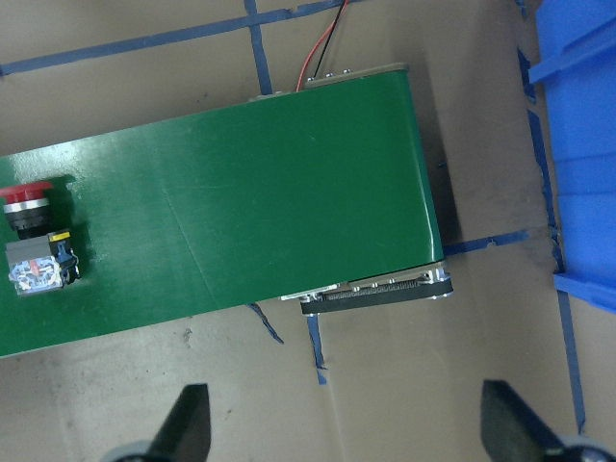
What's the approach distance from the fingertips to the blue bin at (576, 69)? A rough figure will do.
22 centimetres.
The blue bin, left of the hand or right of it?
Right.
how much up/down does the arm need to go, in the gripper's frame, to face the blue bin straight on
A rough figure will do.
16 centimetres up.
